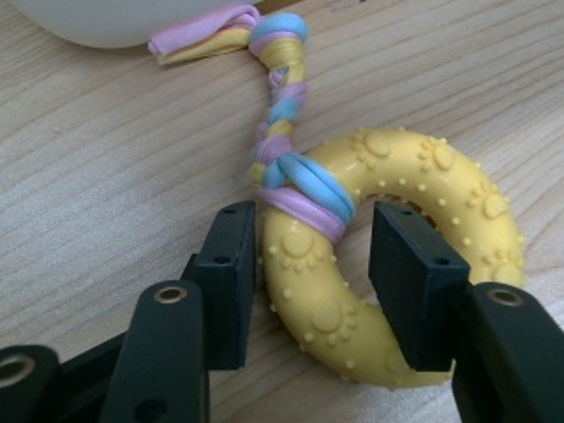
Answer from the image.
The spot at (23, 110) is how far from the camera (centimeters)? about 12.0 centimeters
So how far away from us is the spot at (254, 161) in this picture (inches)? about 4.1 inches
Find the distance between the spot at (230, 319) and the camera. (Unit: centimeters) about 7.1 centimeters
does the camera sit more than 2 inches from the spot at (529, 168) yes
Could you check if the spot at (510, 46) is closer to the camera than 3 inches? no
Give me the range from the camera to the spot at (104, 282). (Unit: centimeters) about 10.7 centimeters
